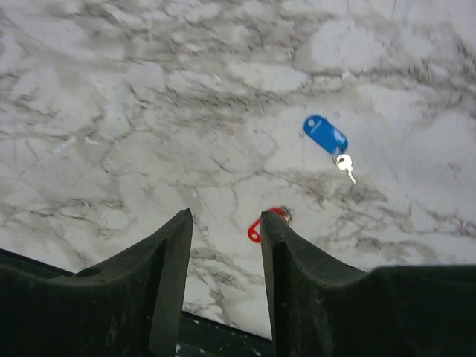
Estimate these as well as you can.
Is it true that the blue key at (325, 135) is anywhere but the right half of the image?
A: yes
B: no
=> B
Suppose the blue key at (325, 135) was the goal and the gripper had been traveling to the right as the camera sees it. Has it overshot or stopped short?
A: overshot
B: stopped short
=> B
